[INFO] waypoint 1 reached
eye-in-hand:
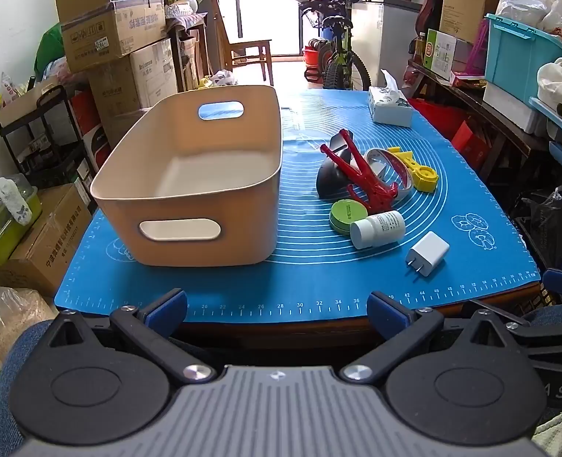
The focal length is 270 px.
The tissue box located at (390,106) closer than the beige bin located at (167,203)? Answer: no
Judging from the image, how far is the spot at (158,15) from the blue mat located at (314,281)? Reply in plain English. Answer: About 132.7 centimeters, straight-line.
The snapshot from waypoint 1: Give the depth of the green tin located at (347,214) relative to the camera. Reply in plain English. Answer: About 33.1 centimeters.
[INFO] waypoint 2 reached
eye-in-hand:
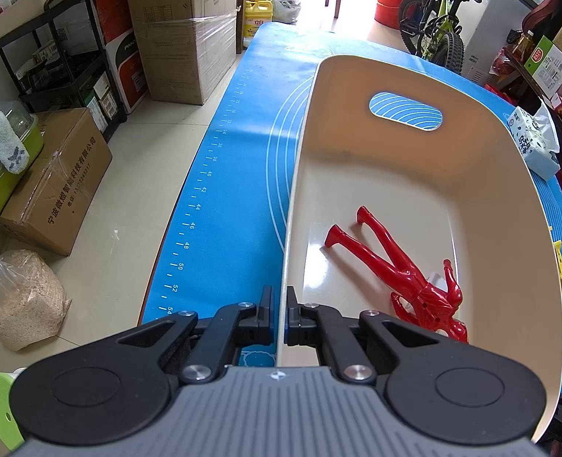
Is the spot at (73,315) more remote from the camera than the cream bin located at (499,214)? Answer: yes
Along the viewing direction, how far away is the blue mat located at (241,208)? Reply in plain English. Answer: 25.3 centimeters.
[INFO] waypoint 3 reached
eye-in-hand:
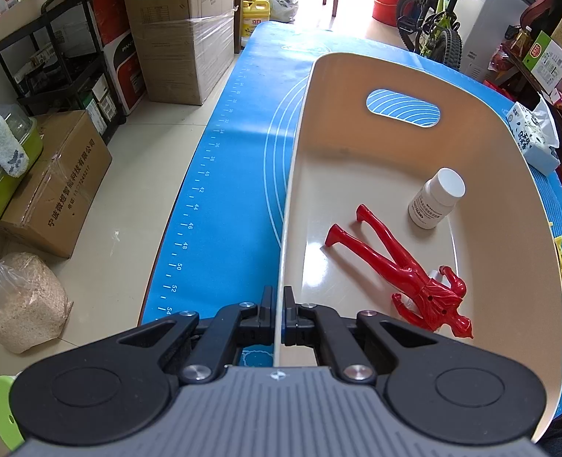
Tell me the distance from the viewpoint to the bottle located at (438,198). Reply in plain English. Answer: Approximately 21.5 centimeters.
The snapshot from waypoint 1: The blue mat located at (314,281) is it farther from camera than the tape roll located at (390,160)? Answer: no
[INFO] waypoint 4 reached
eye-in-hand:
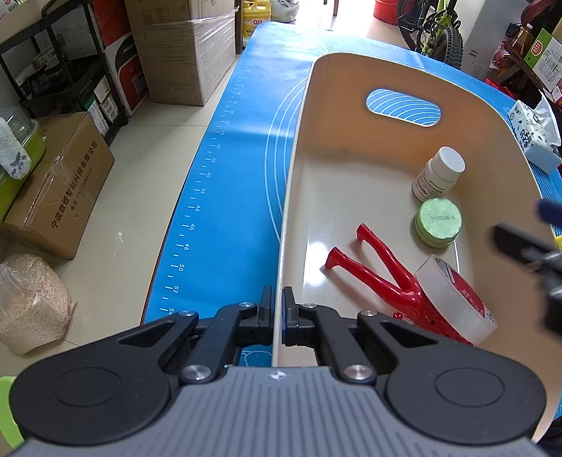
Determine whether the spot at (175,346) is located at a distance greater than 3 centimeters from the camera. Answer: yes
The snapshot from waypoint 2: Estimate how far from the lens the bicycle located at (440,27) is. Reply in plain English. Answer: That's 66.3 centimeters.
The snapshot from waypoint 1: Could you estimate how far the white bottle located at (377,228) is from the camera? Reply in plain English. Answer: Roughly 29.5 centimeters from the viewpoint.
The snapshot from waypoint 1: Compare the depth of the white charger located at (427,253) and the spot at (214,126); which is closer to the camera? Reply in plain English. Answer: The white charger located at (427,253) is nearer.
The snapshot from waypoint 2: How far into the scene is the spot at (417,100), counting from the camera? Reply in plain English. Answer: Around 21.8 centimeters.
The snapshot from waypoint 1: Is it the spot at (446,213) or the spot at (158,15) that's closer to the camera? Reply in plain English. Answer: That would be the spot at (446,213).
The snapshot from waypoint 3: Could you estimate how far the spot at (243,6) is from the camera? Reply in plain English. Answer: It's roughly 100.9 centimeters from the lens.
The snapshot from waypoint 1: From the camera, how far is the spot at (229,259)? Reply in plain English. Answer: Looks like 28.4 centimeters.
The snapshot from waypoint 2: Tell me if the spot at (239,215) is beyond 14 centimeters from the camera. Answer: yes
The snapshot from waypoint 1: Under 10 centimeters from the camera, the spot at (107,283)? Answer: no
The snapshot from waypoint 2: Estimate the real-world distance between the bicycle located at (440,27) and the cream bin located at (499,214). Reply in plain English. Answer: It comes to 93.3 centimeters.
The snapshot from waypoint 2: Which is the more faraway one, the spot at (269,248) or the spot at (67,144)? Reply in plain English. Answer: That's the spot at (67,144).
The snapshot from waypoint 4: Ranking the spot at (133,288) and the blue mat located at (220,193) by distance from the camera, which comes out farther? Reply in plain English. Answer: Looks like the spot at (133,288).
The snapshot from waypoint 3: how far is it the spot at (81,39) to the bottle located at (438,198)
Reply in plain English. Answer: Looks like 102.6 centimeters.
